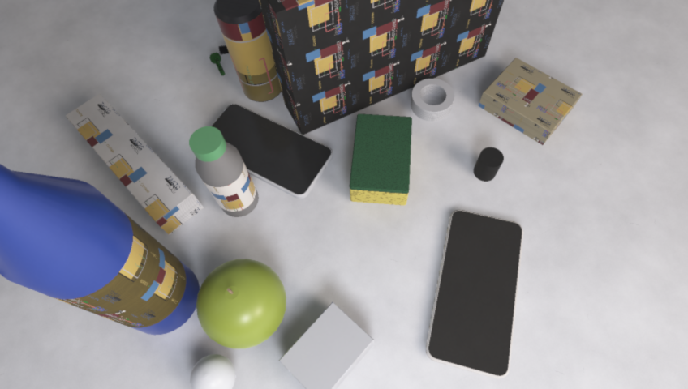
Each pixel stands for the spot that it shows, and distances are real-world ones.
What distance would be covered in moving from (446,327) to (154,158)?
1.175 feet

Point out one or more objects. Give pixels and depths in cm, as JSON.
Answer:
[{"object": "bottle", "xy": [223, 172], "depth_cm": 41.6}, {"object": "phone", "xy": [274, 151], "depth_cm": 52.4}, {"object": "box", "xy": [529, 100], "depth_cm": 51.9}]

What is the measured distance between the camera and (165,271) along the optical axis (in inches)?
14.94

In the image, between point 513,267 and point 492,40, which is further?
point 492,40

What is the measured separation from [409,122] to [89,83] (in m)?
0.430

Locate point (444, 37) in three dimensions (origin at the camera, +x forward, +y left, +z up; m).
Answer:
(0.514, -0.116, 0.182)

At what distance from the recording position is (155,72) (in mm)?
598

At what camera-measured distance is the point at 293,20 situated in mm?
393

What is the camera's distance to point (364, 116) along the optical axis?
1.666ft

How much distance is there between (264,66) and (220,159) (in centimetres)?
15.8

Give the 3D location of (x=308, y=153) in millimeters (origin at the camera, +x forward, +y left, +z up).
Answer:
(521, 41, 48)

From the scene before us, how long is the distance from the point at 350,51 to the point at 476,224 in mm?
226

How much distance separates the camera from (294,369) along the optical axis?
0.389 meters

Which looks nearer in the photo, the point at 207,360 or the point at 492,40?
the point at 207,360

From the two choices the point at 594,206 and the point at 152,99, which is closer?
the point at 594,206

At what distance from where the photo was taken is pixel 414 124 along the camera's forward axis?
54.4 cm

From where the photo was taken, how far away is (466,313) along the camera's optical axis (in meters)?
0.432

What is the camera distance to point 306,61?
17.37 inches
